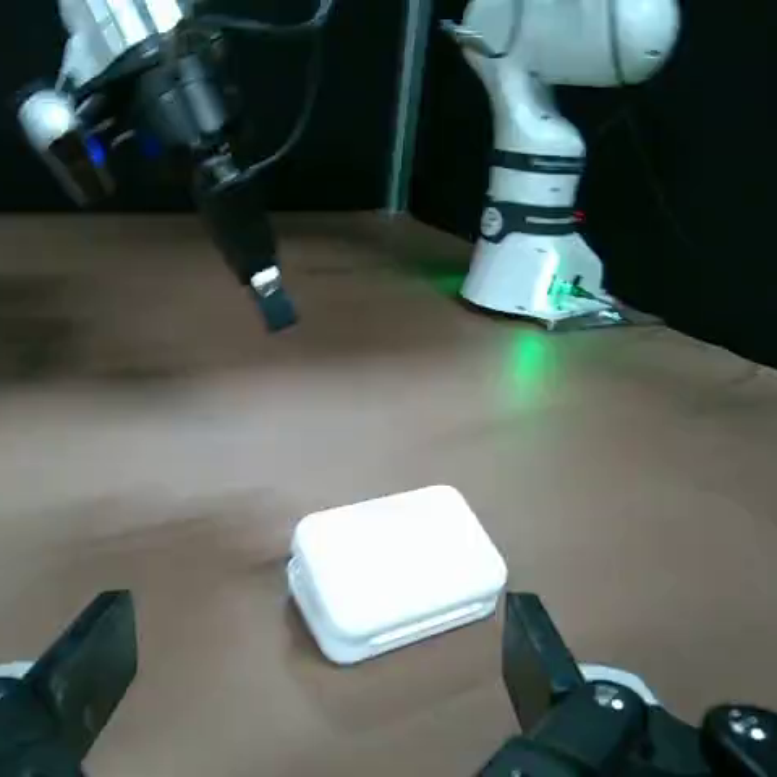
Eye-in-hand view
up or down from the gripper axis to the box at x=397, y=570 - down
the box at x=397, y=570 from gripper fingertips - 178 mm
